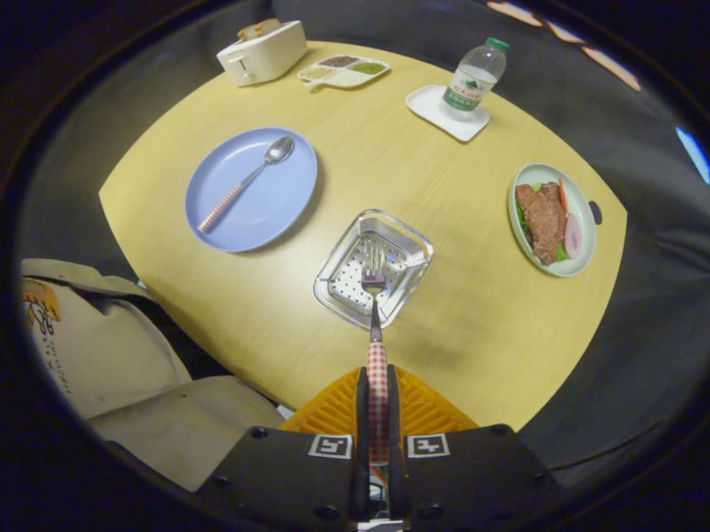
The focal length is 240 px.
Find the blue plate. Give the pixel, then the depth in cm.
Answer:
(273, 210), 31.0 cm

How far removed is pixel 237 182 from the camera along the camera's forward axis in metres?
0.316

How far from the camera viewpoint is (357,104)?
321mm

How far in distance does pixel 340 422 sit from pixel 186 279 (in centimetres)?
36.7

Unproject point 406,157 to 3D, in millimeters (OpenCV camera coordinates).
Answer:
(70, -182, 312)

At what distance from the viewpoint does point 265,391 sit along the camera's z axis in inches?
12.16

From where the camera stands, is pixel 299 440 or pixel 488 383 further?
pixel 488 383

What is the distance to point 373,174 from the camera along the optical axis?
1.026 feet

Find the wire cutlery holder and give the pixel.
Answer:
(347,284)

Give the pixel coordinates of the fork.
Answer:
[374,310]

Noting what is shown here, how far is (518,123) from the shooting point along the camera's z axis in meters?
0.304

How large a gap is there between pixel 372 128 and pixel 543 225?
0.985 feet

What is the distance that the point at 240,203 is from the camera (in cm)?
31.6

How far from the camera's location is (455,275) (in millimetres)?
297

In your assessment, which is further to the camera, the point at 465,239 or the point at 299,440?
the point at 465,239

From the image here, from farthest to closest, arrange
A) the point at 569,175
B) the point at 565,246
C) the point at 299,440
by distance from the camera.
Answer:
the point at 569,175 > the point at 565,246 > the point at 299,440

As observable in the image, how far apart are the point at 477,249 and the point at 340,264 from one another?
184 millimetres

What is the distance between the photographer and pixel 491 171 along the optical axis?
11.94 inches

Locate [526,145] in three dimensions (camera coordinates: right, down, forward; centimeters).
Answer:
(30.0, -26.0, 30.2)

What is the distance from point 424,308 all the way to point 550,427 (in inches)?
23.49
